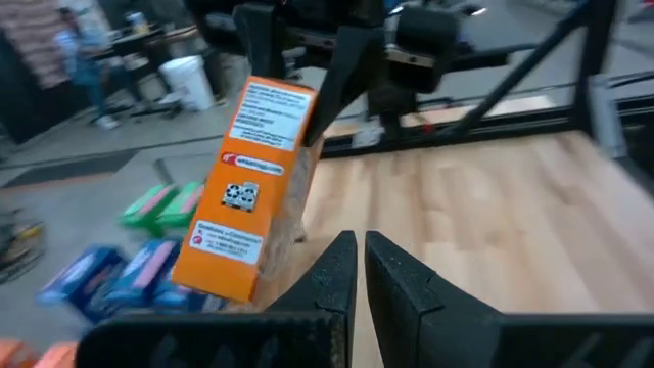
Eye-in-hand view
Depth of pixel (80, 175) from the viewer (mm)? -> 3224 millimeters.
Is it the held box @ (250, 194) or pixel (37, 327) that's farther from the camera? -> Pixel (37, 327).
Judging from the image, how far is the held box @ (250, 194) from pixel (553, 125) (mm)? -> 689 millimeters.
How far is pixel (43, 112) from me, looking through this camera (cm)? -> 449.3 centimeters.
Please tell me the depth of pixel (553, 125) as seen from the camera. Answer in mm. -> 646 millimeters.
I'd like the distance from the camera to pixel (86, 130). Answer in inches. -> 174.5 inches.
